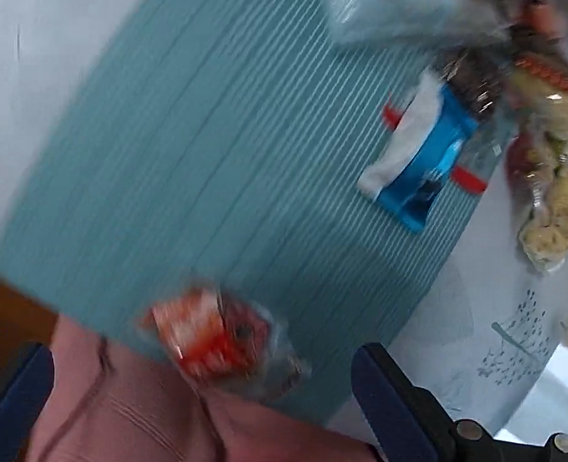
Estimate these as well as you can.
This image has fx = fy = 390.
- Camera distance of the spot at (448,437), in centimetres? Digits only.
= 7.0
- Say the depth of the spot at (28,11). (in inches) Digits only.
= 6.2
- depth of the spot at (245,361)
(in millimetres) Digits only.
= 203
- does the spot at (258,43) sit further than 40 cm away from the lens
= No.
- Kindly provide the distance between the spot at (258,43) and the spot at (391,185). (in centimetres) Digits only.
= 11.1
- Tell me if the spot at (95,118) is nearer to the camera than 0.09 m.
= No.
